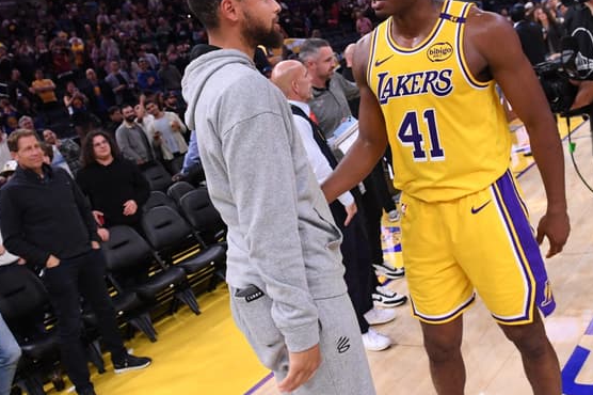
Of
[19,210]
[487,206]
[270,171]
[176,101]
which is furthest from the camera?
[176,101]

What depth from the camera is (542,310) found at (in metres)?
2.03

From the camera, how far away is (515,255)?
199 centimetres

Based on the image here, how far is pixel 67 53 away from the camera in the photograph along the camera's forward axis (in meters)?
13.6

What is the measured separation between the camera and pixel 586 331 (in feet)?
10.2

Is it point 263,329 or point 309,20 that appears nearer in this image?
point 263,329

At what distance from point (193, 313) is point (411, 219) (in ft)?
10.9

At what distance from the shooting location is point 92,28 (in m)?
16.5

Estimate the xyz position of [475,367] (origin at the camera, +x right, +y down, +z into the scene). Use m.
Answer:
(0.88, 0.84, 3.09)

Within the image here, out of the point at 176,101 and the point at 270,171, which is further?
the point at 176,101

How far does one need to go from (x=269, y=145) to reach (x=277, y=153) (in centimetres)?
3

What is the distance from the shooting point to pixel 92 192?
16.7 ft

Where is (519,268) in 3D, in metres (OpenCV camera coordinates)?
(0.71, 0.23, 1.99)

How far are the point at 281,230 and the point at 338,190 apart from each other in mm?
791

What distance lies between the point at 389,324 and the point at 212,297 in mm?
1950

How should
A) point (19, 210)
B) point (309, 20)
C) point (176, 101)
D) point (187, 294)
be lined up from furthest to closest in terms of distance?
point (309, 20), point (176, 101), point (187, 294), point (19, 210)

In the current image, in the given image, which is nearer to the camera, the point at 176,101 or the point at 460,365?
the point at 460,365

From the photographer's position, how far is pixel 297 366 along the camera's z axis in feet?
4.91

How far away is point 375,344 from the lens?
141 inches

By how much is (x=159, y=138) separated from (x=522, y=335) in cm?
689

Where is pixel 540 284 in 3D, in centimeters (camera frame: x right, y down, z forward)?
(78, 28, 200)

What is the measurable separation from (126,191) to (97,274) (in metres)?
1.14

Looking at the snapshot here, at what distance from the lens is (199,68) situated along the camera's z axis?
1581mm
